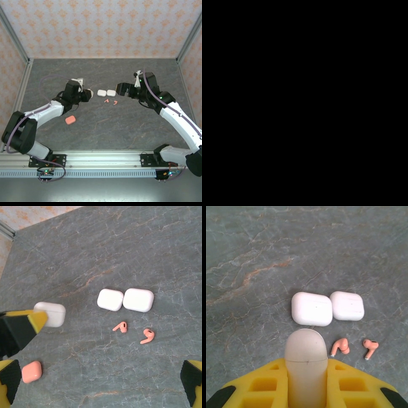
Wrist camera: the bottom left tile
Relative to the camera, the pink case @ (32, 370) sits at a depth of 41 centimetres.
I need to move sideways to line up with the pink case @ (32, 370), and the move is 17 centimetres to the left.
